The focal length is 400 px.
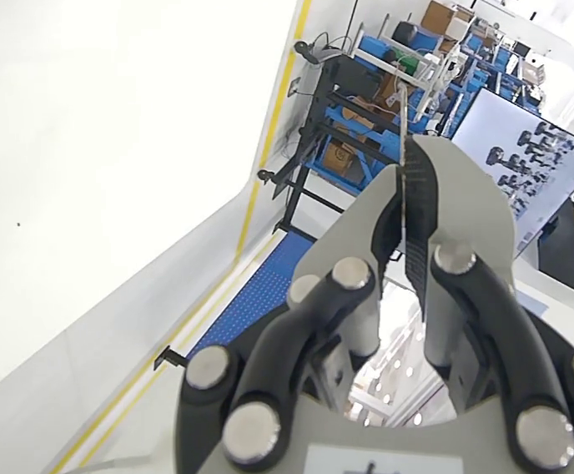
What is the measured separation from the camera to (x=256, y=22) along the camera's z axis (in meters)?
0.406

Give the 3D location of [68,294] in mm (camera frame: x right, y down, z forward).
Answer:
(-206, 53, 445)

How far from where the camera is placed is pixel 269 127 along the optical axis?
249.1 centimetres

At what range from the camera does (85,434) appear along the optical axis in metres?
2.834

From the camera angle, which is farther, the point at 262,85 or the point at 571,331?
the point at 571,331

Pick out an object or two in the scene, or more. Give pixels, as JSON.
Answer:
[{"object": "thin key", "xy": [403, 134]}]

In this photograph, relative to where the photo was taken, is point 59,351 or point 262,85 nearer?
point 262,85

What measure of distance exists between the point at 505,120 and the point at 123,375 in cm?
276.9

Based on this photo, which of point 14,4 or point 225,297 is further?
point 225,297

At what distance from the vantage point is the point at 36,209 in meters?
0.336

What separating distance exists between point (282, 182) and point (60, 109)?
8.217ft

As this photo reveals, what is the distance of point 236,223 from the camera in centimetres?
302.5

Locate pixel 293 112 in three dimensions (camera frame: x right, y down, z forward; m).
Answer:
(0.041, -0.829, 2.667)

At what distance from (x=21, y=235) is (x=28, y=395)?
203.8cm

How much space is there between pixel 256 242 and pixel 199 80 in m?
3.345

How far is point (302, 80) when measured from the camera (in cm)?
248.8

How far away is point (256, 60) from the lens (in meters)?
0.454

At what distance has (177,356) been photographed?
3.219m
